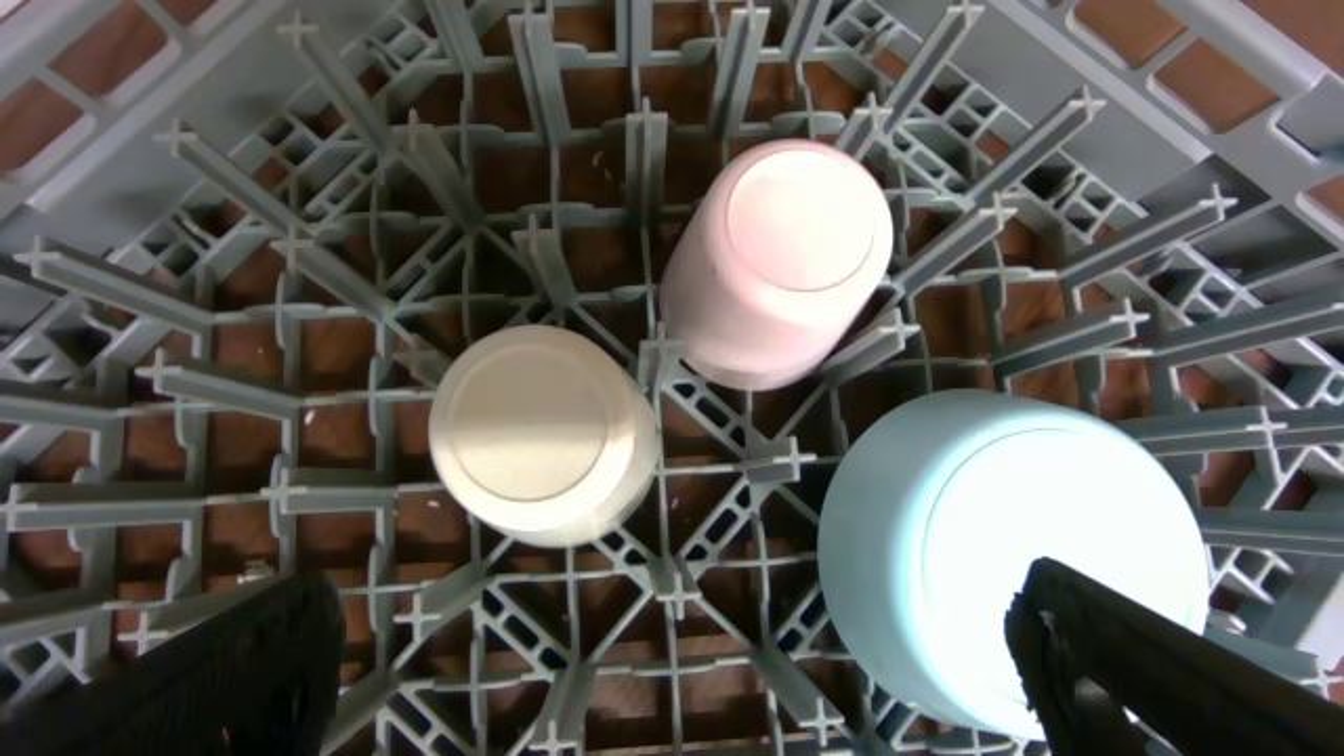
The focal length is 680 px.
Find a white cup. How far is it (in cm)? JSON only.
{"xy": [542, 442], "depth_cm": 18.7}
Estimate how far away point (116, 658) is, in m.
0.268
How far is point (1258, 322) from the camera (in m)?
0.267
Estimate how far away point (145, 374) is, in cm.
28.3
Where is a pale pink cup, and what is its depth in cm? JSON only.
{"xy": [782, 255], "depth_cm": 20.1}
